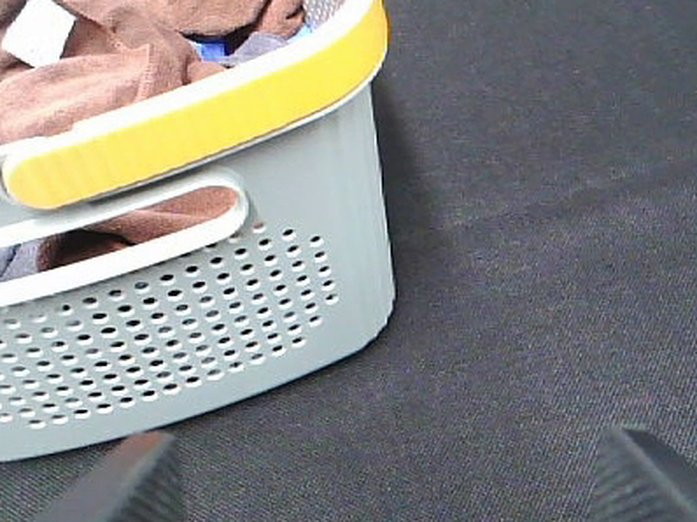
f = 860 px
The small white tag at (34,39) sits 0.393 meters from the gripper's fingertips.
